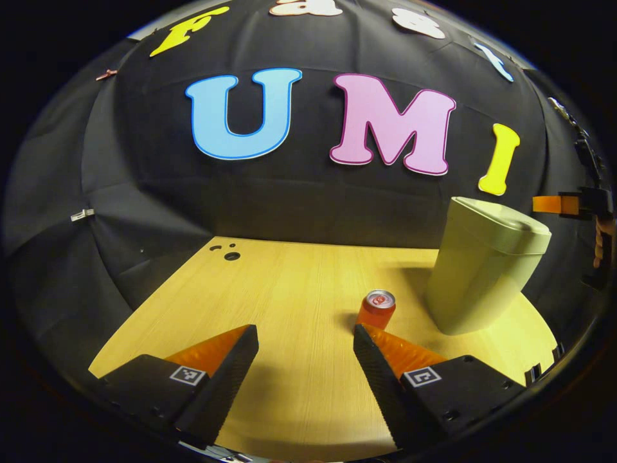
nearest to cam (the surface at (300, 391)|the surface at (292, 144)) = The surface at (300, 391)
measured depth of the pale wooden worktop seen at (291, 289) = 50.3 centimetres
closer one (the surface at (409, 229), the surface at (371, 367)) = The surface at (371, 367)
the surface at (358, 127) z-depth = 46.1 centimetres
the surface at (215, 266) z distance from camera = 57.1 centimetres
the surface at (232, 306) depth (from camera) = 42.5 centimetres
